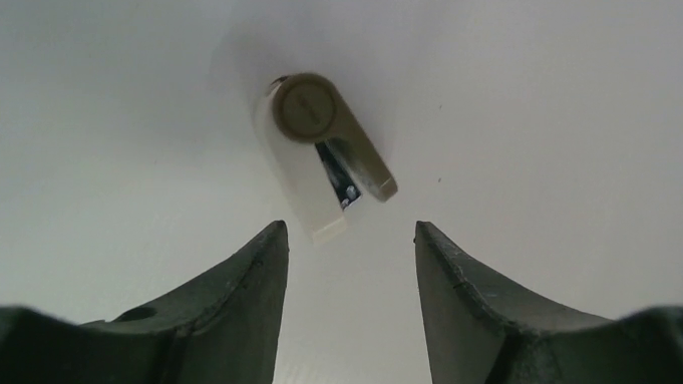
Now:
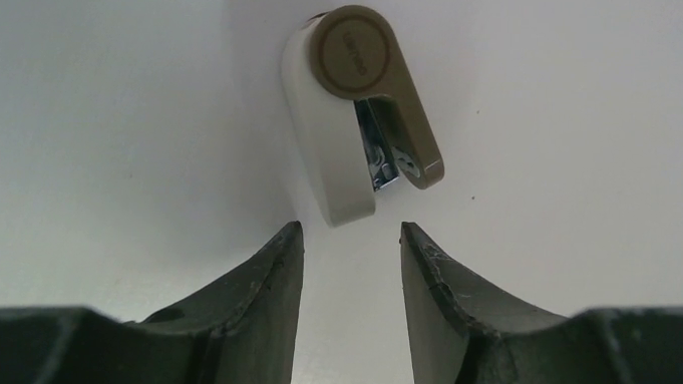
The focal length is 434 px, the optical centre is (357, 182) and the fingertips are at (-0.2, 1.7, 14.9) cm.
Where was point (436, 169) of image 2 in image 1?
[390, 185]
